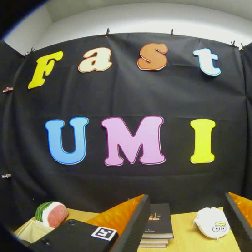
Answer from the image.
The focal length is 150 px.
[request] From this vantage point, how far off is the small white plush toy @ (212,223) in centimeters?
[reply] Approx. 39.1 cm
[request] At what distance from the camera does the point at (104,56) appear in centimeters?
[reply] Approx. 102.6 cm
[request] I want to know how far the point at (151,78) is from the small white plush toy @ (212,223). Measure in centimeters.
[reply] Approx. 101.8 cm
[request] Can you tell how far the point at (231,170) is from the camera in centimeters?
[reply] Approx. 79.0 cm
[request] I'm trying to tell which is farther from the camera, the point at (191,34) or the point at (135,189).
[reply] The point at (191,34)
